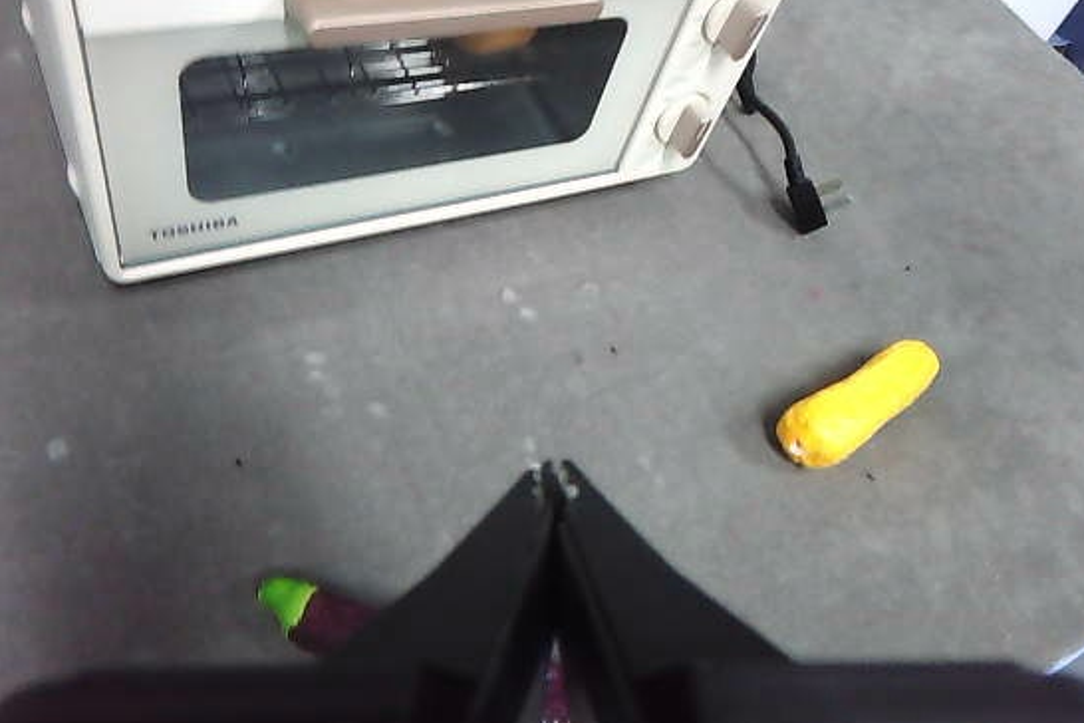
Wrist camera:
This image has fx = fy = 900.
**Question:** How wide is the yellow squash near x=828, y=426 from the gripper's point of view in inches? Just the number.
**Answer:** 1.2

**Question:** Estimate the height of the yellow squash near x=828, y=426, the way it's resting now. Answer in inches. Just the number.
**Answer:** 1.5

